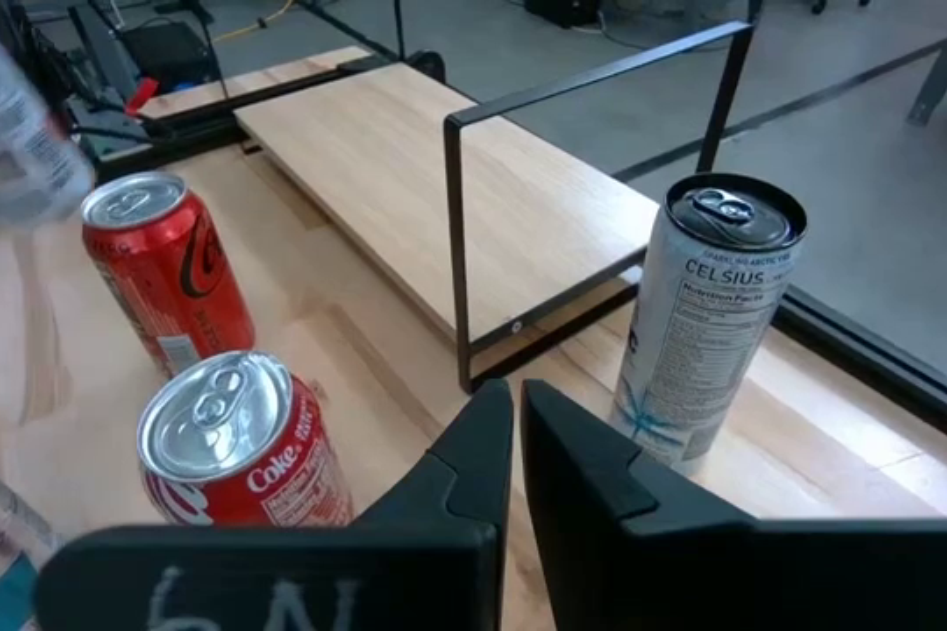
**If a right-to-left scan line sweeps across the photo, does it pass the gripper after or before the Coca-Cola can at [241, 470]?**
before

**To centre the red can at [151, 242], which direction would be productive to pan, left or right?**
left

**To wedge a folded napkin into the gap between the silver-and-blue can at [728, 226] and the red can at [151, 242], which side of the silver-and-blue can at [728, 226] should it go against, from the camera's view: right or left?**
left

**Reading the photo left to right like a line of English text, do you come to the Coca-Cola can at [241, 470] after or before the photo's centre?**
before

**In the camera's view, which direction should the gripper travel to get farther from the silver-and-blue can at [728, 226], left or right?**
left

